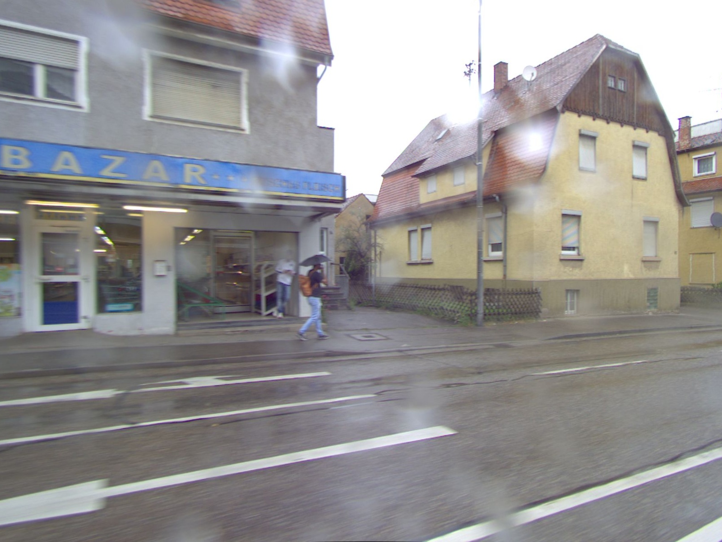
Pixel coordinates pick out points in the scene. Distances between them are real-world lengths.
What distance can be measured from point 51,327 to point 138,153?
3850 mm

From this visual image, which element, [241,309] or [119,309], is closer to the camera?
[119,309]

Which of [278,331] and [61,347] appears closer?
[61,347]

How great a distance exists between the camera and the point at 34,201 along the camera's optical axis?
360 inches

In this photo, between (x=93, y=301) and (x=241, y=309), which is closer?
(x=93, y=301)

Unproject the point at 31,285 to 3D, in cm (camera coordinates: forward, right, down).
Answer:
(905, -660, 28)

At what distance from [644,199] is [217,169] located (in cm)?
1742

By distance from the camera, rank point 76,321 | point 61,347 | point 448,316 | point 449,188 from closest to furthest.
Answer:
point 61,347, point 76,321, point 448,316, point 449,188

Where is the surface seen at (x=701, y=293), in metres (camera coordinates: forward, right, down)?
(23.36, 18.24, 1.16)

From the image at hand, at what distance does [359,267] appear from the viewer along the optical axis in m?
22.4

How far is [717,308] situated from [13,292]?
26.3 m

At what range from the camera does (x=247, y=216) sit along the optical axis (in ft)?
35.5

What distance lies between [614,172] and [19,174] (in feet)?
61.8

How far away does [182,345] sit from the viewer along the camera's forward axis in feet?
34.0

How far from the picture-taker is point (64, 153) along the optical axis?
807 centimetres

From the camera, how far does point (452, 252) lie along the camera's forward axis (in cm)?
1927

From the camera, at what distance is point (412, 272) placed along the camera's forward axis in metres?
22.2

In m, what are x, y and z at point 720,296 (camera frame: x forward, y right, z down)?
(23.37, 19.25, 1.28)

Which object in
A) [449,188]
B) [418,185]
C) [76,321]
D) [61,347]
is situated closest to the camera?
[61,347]

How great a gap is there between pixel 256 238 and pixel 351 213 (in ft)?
37.5

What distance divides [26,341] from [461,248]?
1493 cm

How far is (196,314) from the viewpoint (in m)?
11.9

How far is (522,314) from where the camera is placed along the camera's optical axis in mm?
14668
